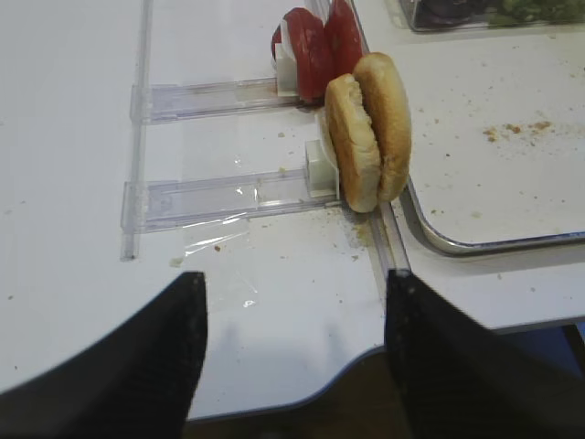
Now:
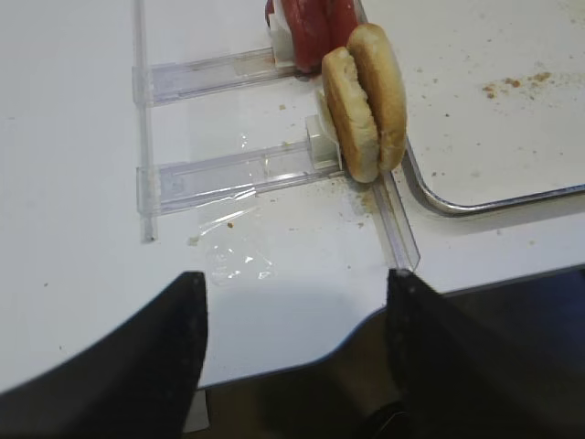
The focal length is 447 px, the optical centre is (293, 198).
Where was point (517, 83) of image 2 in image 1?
[518, 129]
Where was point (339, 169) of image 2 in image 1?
[336, 199]
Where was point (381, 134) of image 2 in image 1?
[384, 160]
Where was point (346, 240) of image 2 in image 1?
[340, 272]
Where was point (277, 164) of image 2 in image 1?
[272, 189]
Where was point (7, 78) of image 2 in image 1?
[3, 85]
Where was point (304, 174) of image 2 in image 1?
[300, 201]
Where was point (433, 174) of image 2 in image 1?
[433, 211]
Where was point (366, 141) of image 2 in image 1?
[367, 165]
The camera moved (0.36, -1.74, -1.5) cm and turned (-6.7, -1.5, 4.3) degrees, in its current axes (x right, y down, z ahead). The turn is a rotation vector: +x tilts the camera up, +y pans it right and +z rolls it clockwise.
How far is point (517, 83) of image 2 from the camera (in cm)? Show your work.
In image 1: (518, 129)
Lens distortion: small
With the camera's turn undone = (518, 129) rotated by (6.7, 1.5, -4.3) degrees = (531, 55)
Parallax in y = 55 - 83 = -28 px
Pixels from centre = 55 - 198 = -143 px
Depth = (focal length * move down - pixels from centre * move ahead) / parallax = (447 * (-1.74) - (-143) * (-1.5)) / (-28) = (-777.78 - 214.5) / (-28) = -992.28 / (-28) = 35.4 cm
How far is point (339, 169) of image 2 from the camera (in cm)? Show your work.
In image 1: (336, 199)
Lens distortion: small
With the camera's turn undone = (336, 199) rotated by (6.7, 1.5, -4.3) degrees = (346, 143)
Parallax in y = 143 - 169 = -26 px
Pixels from centre = 143 - 198 = -55 px
Depth = (focal length * move down - pixels from centre * move ahead) / parallax = (447 * (-1.74) - (-55) * (-1.5)) / (-26) = (-777.78 - 82.5) / (-26) = -860.28 / (-26) = 33.1 cm
